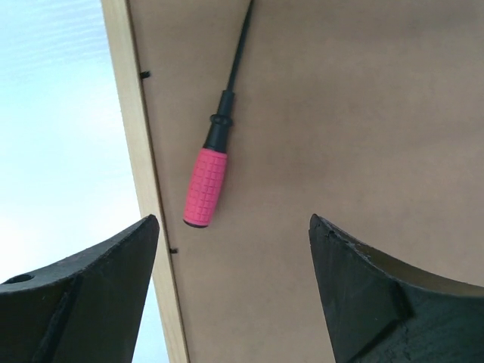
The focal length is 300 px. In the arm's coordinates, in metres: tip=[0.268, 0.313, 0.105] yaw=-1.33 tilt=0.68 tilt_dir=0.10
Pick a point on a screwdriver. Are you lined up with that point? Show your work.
Screwdriver: pixel (209, 170)
Where the gripper would land if lowered straight down: (223, 188)
Error right in the picture ~ -0.011 m
Error up in the picture ~ 0.017 m
Picture right, in the arm's axes = (cos(yaw), sin(yaw)) = (cos(-1.33), sin(-1.33)) = (0.238, -0.971)
Picture up, in the arm's axes = (-sin(yaw), cos(yaw)) = (0.971, 0.238)
Move = error right * picture right + error up * picture up = -0.011 * (0.238, -0.971) + 0.017 * (0.971, 0.238) = (0.014, 0.015) m
Target = tip + move = (0.268, 0.313) + (0.014, 0.015) = (0.282, 0.328) m
Length of the move = sqrt(0.014**2 + 0.015**2) = 0.021 m
Lined up (within 0.02 m)? 0.021 >= 0.02, so no
